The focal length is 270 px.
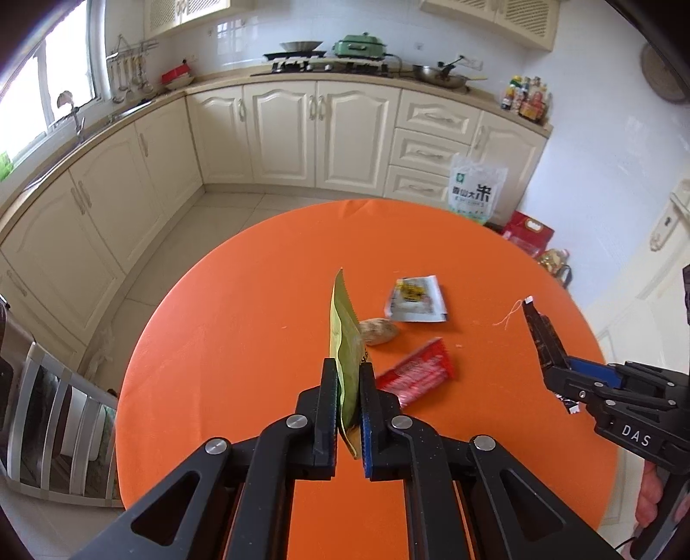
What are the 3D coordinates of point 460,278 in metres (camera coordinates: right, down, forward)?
(0.116, -0.021, 0.258)

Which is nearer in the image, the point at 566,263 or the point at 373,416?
the point at 373,416

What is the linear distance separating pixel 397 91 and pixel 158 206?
4.595 ft

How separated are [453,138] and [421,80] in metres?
0.38

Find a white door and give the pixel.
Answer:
[647, 280]

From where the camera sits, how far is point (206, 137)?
1.20 metres

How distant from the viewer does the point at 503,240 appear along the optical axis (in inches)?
12.23

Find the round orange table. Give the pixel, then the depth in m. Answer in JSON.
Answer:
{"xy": [242, 328], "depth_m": 0.206}

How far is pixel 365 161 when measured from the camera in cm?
125.8

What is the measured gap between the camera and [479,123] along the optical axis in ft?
3.13

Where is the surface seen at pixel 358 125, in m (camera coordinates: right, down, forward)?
(0.055, -0.837, 1.105)

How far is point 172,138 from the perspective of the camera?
3.645ft

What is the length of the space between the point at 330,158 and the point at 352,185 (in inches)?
7.64

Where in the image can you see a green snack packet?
(344, 340)

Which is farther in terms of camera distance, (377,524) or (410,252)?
(410,252)

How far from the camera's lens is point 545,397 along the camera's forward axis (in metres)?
0.18

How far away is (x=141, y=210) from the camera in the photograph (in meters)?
1.08

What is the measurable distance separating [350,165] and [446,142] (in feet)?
1.68

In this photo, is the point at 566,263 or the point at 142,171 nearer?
the point at 566,263

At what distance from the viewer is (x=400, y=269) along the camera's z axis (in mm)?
257
